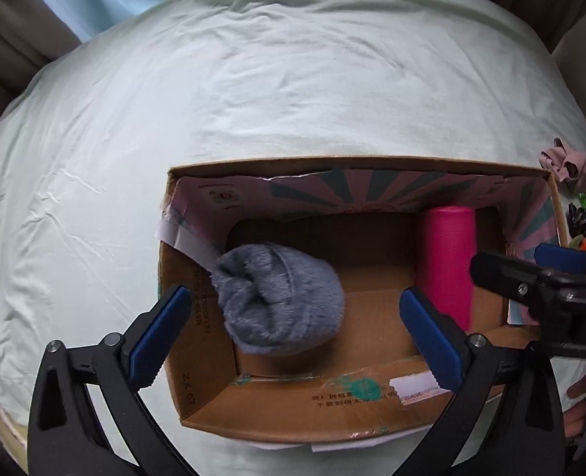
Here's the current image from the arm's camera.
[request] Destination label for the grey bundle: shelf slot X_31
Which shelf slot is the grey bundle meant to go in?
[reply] Shelf slot X_31
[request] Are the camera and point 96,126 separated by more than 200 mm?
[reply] Yes.
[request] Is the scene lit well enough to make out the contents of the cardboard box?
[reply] Yes, the light is bright enough to see the contents clearly, though the inside of the box is more shaded than the cloth around it.
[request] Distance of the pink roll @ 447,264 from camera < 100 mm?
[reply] No.
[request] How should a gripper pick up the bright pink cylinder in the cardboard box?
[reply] Close the fingers gently around its sides and lift it straight up, clear of the box walls.
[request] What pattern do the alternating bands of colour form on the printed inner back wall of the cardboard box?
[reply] Stripes
